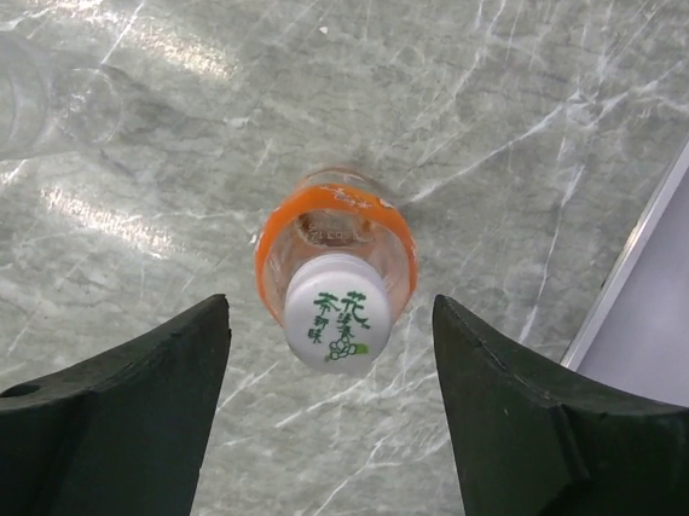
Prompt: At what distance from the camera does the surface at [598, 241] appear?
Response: Roughly 35 centimeters.

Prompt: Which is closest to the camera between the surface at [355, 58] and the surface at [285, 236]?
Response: The surface at [285, 236], I think.

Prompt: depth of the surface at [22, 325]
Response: Estimated at 36 centimeters.

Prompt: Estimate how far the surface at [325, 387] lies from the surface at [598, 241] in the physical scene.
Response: I get 24 centimeters.

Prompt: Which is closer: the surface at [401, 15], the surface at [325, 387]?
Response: The surface at [401, 15], by the look of it.

